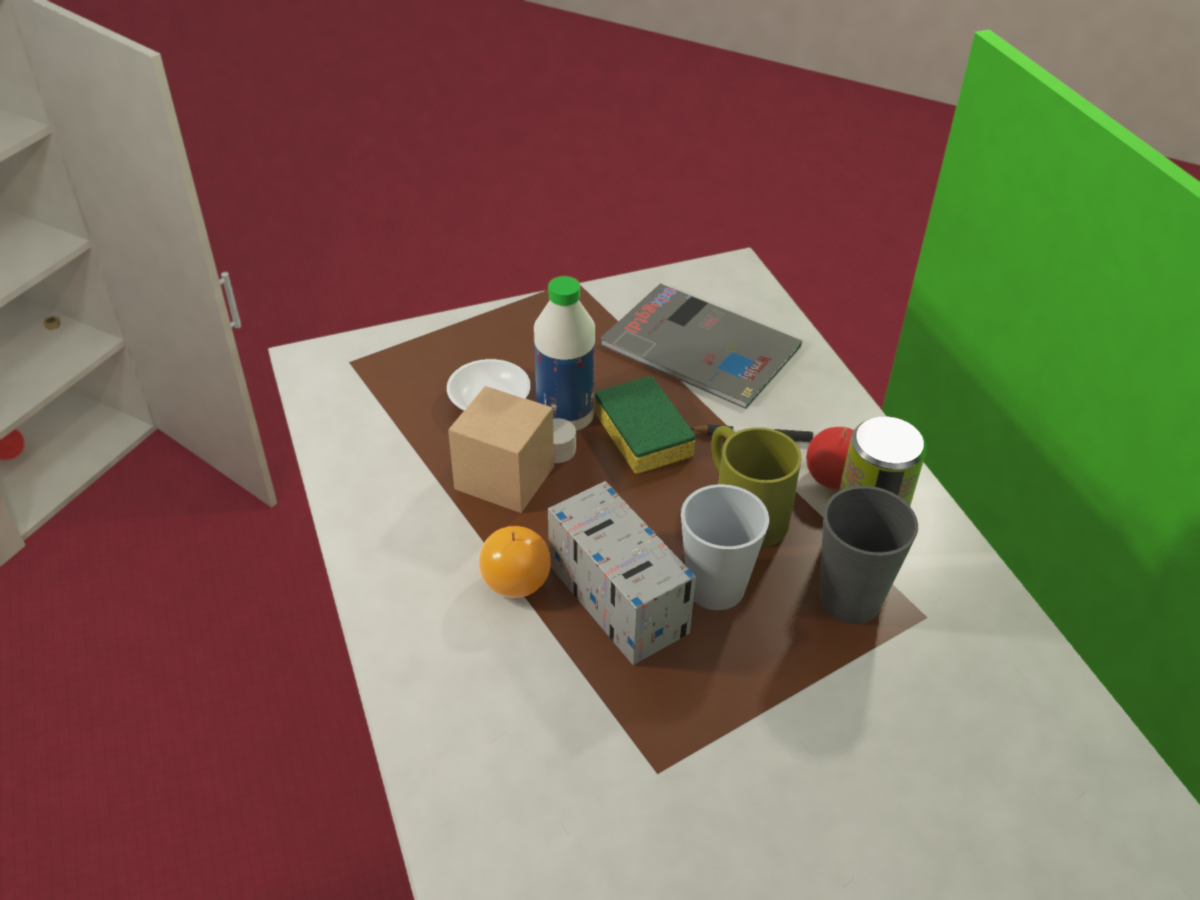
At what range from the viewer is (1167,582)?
4.222 ft

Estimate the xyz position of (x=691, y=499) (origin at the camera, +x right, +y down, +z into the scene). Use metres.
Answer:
(0.080, 0.043, 1.015)

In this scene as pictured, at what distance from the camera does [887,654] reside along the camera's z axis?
3.334 feet

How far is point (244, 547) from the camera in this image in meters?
2.179

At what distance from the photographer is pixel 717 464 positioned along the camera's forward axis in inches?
44.94

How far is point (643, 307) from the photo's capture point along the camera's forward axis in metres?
1.352

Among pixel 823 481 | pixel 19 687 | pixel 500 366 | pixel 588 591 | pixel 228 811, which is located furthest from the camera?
pixel 19 687

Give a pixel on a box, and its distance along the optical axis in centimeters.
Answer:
(502,448), 107.8 centimeters

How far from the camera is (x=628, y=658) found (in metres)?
1.006

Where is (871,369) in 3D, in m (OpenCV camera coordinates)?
(0.599, -0.178, 2.575)

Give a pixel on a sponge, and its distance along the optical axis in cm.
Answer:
(644,424), 118.0 cm

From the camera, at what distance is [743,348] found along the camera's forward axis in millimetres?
1301

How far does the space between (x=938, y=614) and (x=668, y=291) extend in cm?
51.8

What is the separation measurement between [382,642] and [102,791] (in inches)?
41.52

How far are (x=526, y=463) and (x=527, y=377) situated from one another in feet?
0.553

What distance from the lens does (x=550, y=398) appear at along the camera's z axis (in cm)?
118.4

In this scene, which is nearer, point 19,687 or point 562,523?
point 562,523

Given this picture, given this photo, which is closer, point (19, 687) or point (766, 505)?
point (766, 505)

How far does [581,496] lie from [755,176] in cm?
229.2
